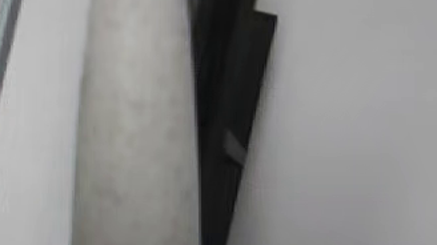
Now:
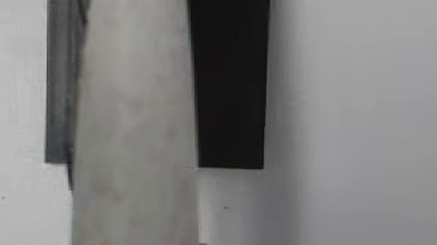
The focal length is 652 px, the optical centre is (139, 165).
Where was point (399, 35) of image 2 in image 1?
[315, 234]
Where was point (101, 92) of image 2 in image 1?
moved
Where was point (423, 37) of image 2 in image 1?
[330, 238]
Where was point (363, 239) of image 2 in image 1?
out of view
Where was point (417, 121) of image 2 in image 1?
out of view
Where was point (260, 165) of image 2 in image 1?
out of view
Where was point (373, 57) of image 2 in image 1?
out of view
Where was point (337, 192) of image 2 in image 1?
out of view
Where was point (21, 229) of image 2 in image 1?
out of view
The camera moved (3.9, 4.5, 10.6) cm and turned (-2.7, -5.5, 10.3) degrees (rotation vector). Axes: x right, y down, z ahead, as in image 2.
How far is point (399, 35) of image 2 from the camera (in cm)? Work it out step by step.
Match in image 1: (315, 234)
Lens distortion: small
With the camera's turn undone = (315, 234) rotated by (2.7, 5.5, -10.3) degrees = (390, 166)
Parallax in y = 166 - 35 = 131 px
Pixels from centre = 166 - 165 = 1 px
Depth = (focal length * move down - pixels from centre * move ahead) / parallax = (652 * 4.5 - 1 * 10.6) / 131 = (2934 - 10.6) / 131 = 2923.4 / 131 = 22.3 cm
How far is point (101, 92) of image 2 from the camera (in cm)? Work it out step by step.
Match in image 1: it moved, so can't triangulate
Depth by eye: about 9.1 cm
